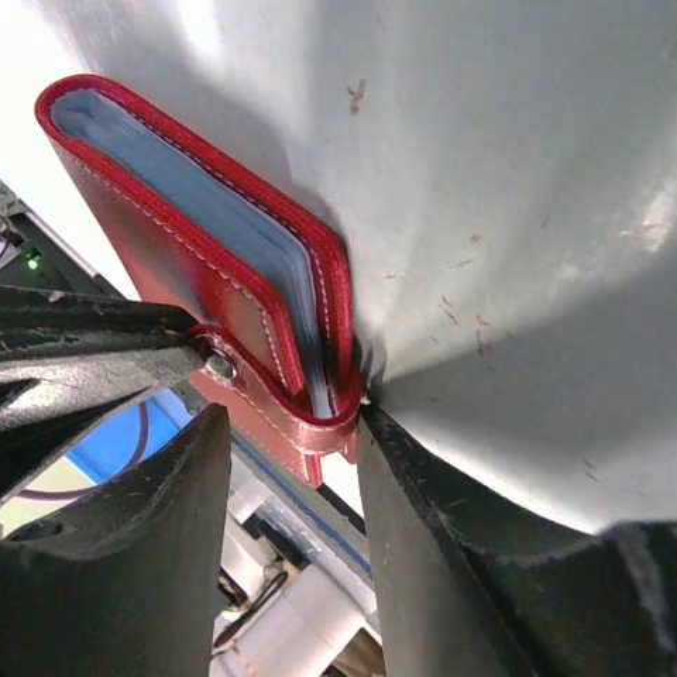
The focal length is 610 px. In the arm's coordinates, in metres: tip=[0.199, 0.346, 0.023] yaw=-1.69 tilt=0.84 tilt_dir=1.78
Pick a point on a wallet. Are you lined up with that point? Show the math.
Wallet: pixel (227, 253)
Spot straight below the gripper: (294, 411)
Gap right in the picture: about -0.014 m
Gap up in the picture: about 0.057 m
Picture right, in the arm's axes = (cos(yaw), sin(yaw)) = (cos(-1.69), sin(-1.69)) = (-0.119, -0.993)
Picture up, in the arm's axes = (-sin(yaw), cos(yaw)) = (0.993, -0.119)
Move = gap right * picture right + gap up * picture up = -0.014 * (-0.119, -0.993) + 0.057 * (0.993, -0.119) = (0.058, 0.007) m
Goal = tip + move = (0.199, 0.346) + (0.058, 0.007) = (0.257, 0.353) m
Distance to move = sqrt(0.058^2 + 0.007^2) = 0.058 m
Lined up (within 0.02 m)? 0.058 >= 0.02, so no
